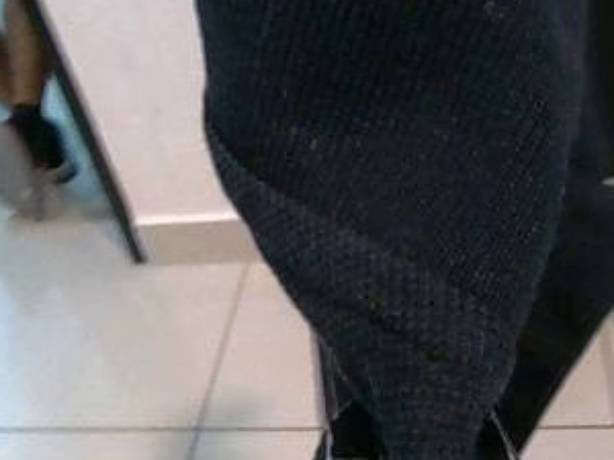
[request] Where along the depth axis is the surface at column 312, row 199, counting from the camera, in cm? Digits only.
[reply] 9.2
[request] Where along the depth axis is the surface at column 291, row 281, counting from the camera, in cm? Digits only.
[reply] 9.4
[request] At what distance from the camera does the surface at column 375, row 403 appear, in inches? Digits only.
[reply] 3.2
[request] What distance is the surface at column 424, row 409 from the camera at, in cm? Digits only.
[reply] 7.7
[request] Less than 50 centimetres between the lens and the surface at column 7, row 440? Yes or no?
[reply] no
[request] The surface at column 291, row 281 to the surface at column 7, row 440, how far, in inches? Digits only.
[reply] 41.5
